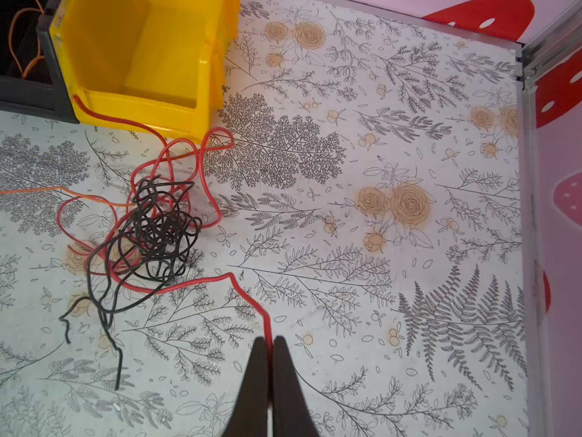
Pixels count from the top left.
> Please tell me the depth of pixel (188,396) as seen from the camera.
I'd say 0.199 metres.
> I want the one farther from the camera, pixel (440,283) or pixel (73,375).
Pixel (440,283).
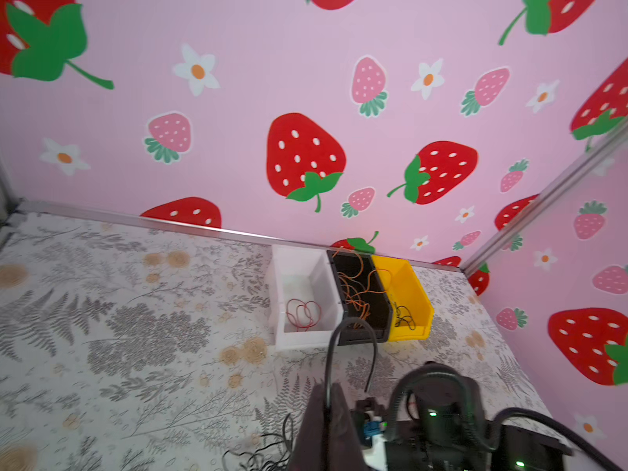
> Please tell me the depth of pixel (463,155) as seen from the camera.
I'd say 0.610 metres.
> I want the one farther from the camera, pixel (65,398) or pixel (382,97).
Pixel (382,97).
